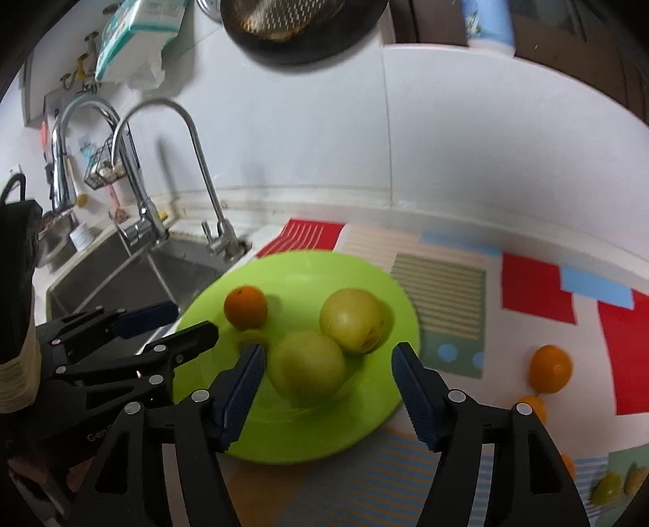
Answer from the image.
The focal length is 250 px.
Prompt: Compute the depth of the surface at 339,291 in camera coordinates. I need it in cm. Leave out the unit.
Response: 18.2

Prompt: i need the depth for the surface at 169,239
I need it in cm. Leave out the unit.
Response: 46.8

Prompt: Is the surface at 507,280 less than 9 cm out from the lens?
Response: Nope.

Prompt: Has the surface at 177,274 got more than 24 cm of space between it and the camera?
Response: Yep.

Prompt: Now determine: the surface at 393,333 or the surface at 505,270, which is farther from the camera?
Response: surface at 505,270

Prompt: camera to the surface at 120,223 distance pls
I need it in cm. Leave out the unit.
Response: 66.6

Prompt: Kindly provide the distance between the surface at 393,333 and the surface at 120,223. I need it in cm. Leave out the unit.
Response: 97.4

